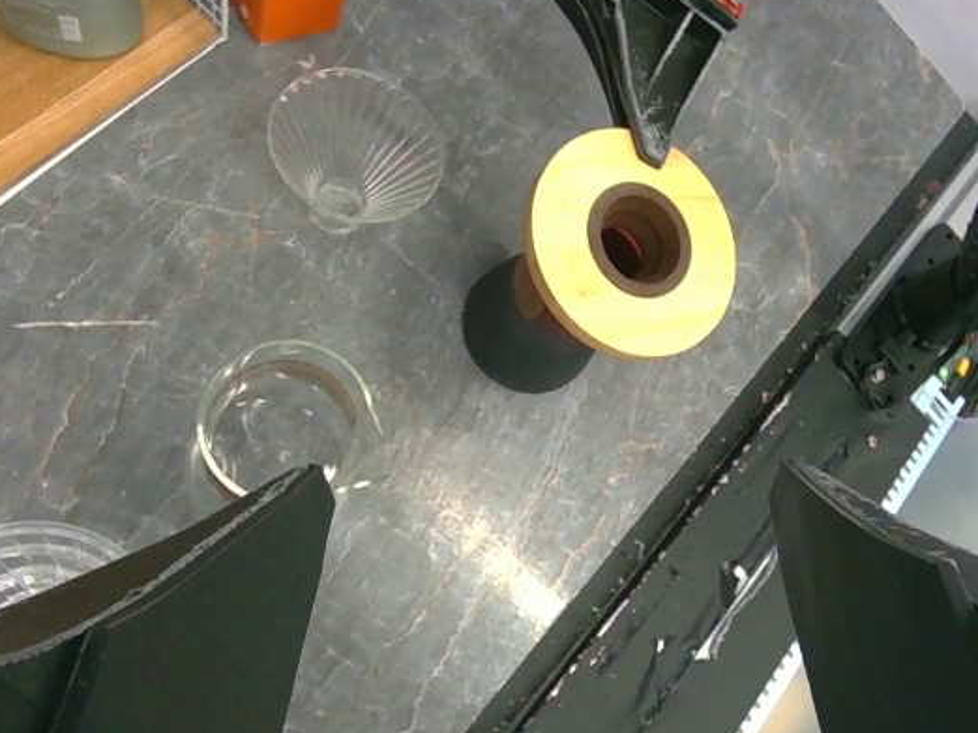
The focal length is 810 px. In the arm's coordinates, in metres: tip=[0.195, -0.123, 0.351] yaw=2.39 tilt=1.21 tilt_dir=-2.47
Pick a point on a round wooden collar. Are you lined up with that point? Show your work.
Round wooden collar: pixel (630, 257)
Where the gripper would land if it went straight down: (339, 584)
Gap right in the image ≈ 0.128 m
Gap up in the image ≈ 0.168 m
Image right, in the arm's axes = (cos(yaw), sin(yaw)) = (cos(2.39), sin(2.39)) = (-0.731, 0.683)
Image up, in the arm's axes = (-sin(yaw), cos(yaw)) = (-0.683, -0.731)
Move = gap right × image right + gap up × image up = 0.128 × (-0.731, 0.683) + 0.168 × (-0.683, -0.731) = (-0.208, -0.035) m
New position = tip + move = (0.195, -0.123) + (-0.208, -0.035) = (-0.013, -0.158) m
Length of the move = √((-0.208)² + (-0.035)²) = 0.211 m
Lined up (within 0.02 m)? 0.211 ≥ 0.02, so no
